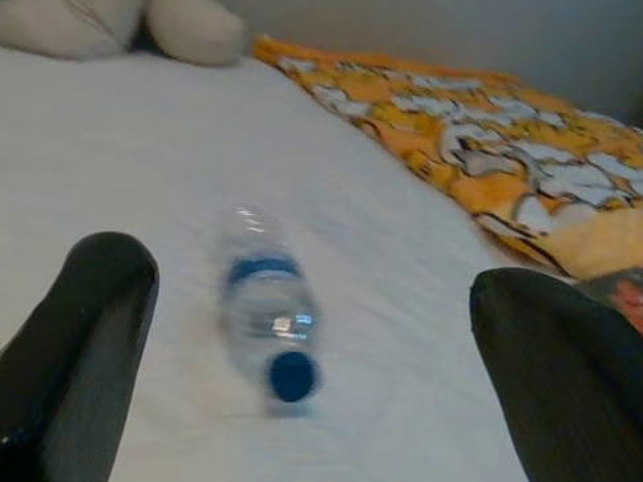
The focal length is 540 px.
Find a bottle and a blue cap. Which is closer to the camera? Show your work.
Bottle: pixel (269, 304), depth ≈ 35.9 cm
Blue cap: pixel (292, 373), depth ≈ 32.1 cm
Compare the depths: 32.1 < 35.9
Answer: blue cap
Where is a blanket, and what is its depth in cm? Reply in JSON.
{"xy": [578, 189], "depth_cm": 76.1}
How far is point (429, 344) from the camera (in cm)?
42.2
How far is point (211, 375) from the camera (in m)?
0.351
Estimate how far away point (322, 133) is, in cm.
85.8
